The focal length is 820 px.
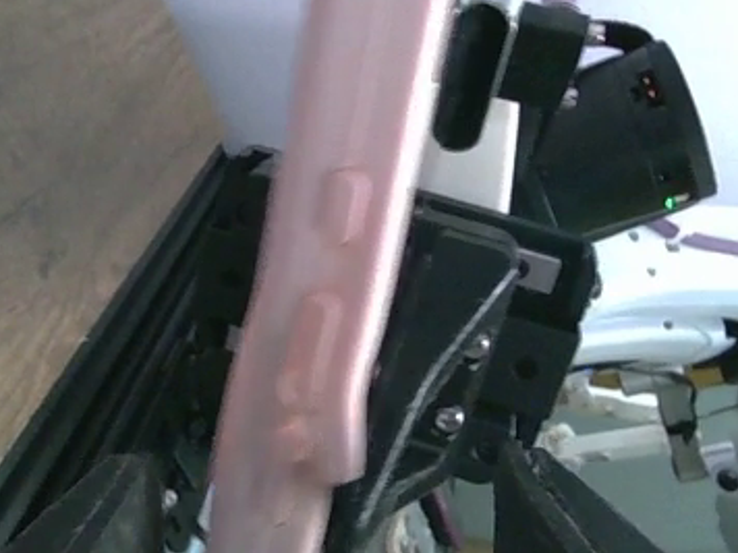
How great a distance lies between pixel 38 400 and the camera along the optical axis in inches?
15.11

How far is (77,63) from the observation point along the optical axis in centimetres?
49.3

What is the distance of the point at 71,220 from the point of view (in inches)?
17.61

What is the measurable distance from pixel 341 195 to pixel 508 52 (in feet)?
0.361

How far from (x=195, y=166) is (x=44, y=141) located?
0.631 ft

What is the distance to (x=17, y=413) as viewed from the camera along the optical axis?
1.212 ft

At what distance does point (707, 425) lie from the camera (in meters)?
0.945

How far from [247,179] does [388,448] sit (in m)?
0.085

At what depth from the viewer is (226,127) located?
0.752m

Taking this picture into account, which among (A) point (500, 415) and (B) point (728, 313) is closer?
(A) point (500, 415)

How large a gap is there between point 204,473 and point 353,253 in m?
0.420

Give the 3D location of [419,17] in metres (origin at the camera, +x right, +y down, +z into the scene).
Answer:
(0.005, -0.024, 0.075)

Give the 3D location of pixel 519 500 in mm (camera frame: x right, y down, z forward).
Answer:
(16, 24, 90)

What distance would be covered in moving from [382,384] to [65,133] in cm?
36.6

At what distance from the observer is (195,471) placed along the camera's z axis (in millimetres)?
470

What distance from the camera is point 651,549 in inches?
2.75

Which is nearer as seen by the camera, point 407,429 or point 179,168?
point 407,429

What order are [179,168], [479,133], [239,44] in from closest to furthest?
[479,133]
[179,168]
[239,44]

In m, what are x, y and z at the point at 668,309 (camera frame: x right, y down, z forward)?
(0.153, 0.016, 0.427)

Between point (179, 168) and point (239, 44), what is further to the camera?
point (239, 44)

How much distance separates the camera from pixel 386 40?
2.99 inches

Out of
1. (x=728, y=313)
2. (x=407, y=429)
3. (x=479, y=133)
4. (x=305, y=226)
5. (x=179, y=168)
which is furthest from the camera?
(x=179, y=168)

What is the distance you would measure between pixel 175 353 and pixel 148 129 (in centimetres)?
16.5
